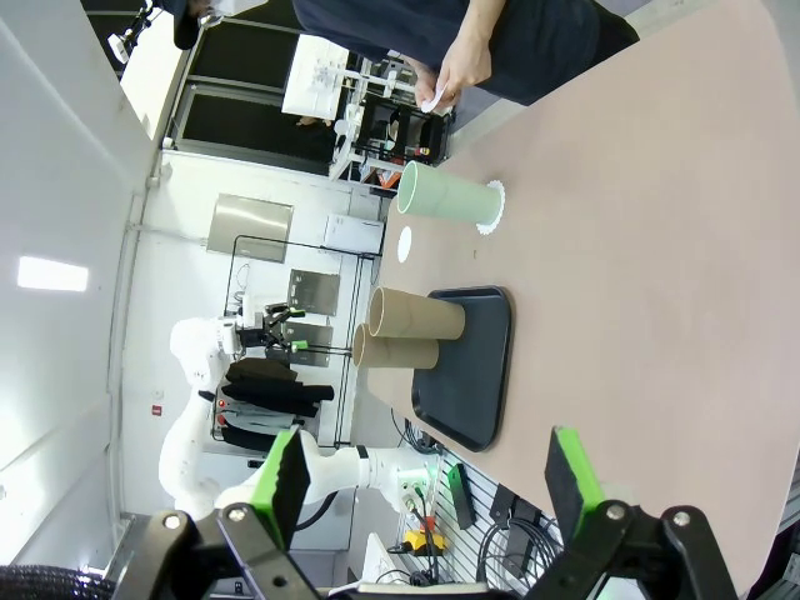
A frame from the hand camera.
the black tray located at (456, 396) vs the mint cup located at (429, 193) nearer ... mint cup
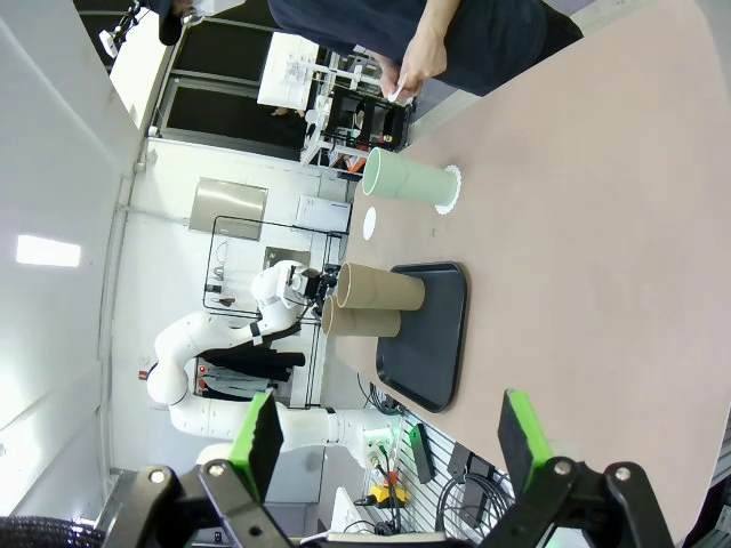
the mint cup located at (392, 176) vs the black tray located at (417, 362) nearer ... mint cup
